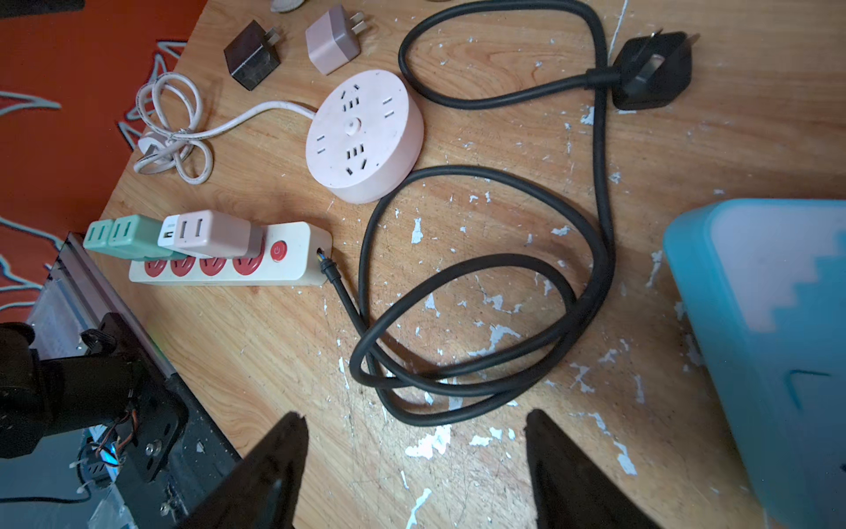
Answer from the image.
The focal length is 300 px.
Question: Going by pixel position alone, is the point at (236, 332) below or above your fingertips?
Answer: The point at (236, 332) appears above the fingertips in the shot.

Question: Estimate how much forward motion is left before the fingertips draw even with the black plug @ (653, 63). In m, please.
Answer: 0.130 m from the fingertips.

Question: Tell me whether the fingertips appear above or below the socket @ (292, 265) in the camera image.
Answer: In the camera image, the fingertips are below the socket @ (292, 265).

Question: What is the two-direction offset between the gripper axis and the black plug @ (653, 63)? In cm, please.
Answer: Move 13.2 cm right and 10.5 cm up.

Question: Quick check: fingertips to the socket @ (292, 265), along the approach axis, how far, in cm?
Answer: It's 14.8 cm.

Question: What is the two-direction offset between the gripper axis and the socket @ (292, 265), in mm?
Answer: It's 100 mm left and 24 mm down in the gripper's frame.

